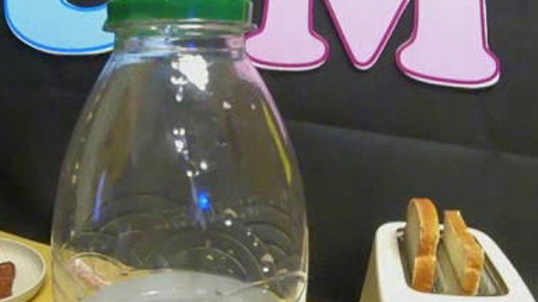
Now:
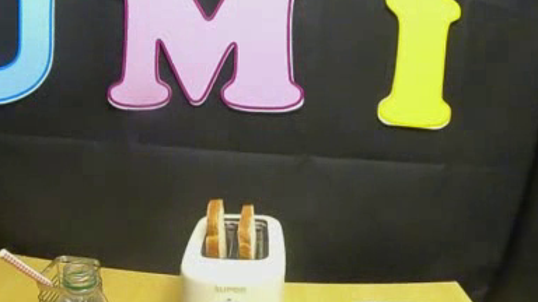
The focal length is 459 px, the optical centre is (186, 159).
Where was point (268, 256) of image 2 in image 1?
[508, 293]
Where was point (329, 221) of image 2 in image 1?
[516, 240]
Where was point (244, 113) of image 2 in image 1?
[424, 86]
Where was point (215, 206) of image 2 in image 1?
[425, 211]
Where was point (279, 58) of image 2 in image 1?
[470, 16]
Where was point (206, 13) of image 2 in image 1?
out of view
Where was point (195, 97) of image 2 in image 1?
[362, 58]
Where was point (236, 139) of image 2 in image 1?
[410, 121]
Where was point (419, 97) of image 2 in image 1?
out of view
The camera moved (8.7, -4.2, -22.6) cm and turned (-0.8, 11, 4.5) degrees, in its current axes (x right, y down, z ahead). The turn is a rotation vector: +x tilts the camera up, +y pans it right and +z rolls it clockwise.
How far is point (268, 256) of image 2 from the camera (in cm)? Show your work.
In image 1: (508, 293)
Lens distortion: too large to triangulate
Depth by eye: about 52.6 cm
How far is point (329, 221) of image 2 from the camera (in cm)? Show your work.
In image 1: (516, 240)
Lens distortion: too large to triangulate
Depth by eye: about 81.6 cm
